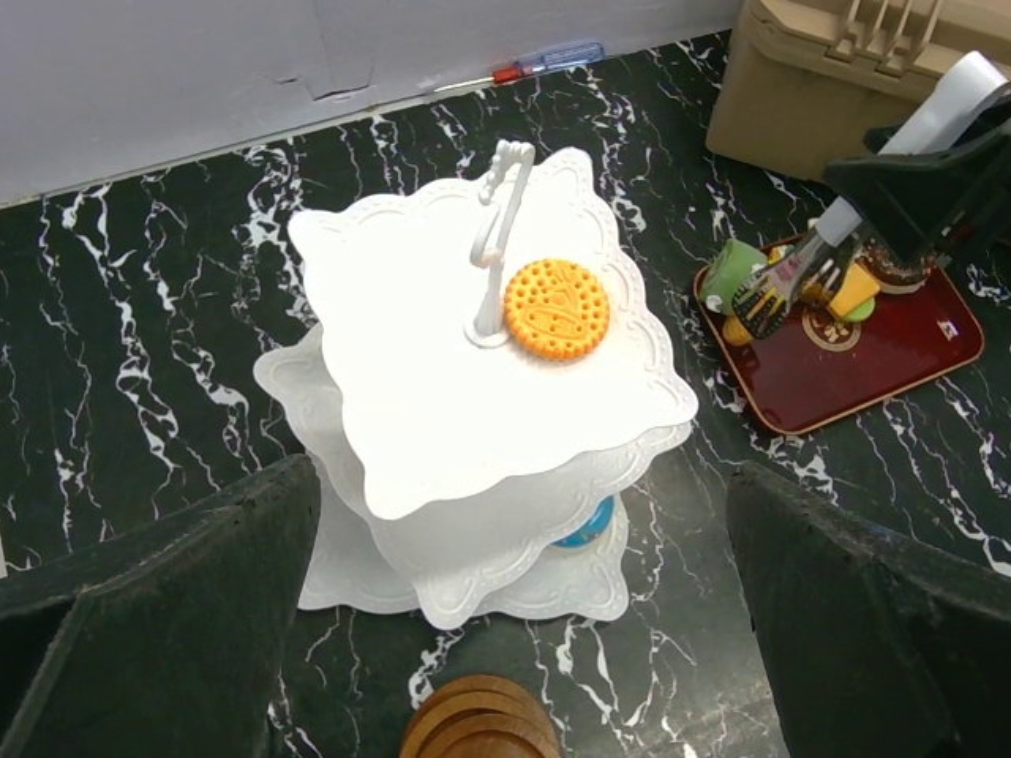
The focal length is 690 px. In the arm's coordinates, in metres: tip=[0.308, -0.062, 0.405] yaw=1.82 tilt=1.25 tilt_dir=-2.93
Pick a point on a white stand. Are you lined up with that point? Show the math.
White stand: at (476, 442)
Spot straight below the gripper: (473, 577)
Error right in the picture ≈ -0.006 m
Error up in the picture ≈ 0.042 m
Picture right, in the arm's axes = (cos(yaw), sin(yaw)) = (cos(1.82), sin(1.82)) = (-0.247, 0.969)
Picture up, in the arm's axes = (-sin(yaw), cos(yaw)) = (-0.969, -0.247)
Move = error right × picture right + error up × picture up = -0.006 × (-0.247, 0.969) + 0.042 × (-0.969, -0.247) = (-0.039, -0.016) m
New position = tip + move = (0.308, -0.062) + (-0.039, -0.016) = (0.269, -0.078) m
Length of the move = √((-0.039)² + (-0.016)²) = 0.042 m
Lined up (within 0.02 m)? 0.042 ≥ 0.02, so no
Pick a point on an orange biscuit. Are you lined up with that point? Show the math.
Orange biscuit: at (555, 307)
Spot straight below the gripper: (473, 577)
Error right in the picture ≈ 0.027 m
Error up in the picture ≈ 0.105 m
Picture right, in the arm's axes = (cos(yaw), sin(yaw)) = (cos(1.82), sin(1.82)) = (-0.247, 0.969)
Picture up, in the arm's axes = (-sin(yaw), cos(yaw)) = (-0.969, -0.247)
Move = error right × picture right + error up × picture up = 0.027 × (-0.247, 0.969) + 0.105 × (-0.969, -0.247) = (-0.108, 0.000) m
New position = tip + move = (0.308, -0.062) + (-0.108, 0.000) = (0.200, -0.062) m
Length of the move = √((-0.108)² + 0.000²) = 0.108 m
Lined up (within 0.02 m)? 0.108 ≥ 0.02, so no
